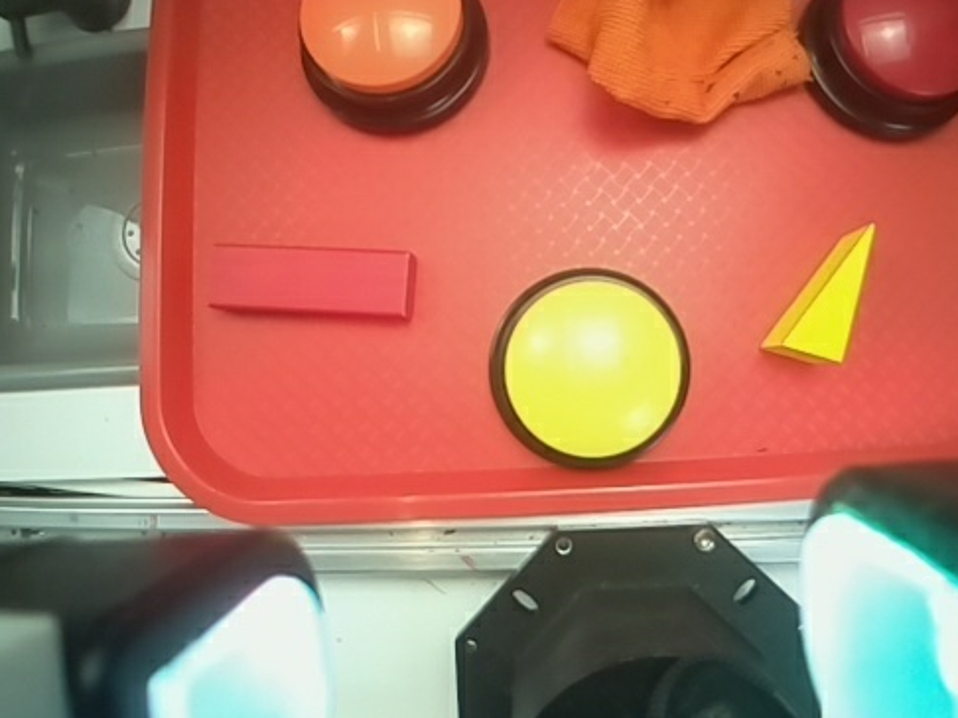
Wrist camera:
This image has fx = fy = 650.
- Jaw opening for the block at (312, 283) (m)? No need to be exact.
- 0.03 metres or so.
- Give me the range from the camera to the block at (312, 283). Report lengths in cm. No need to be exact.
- It's about 28 centimetres away.
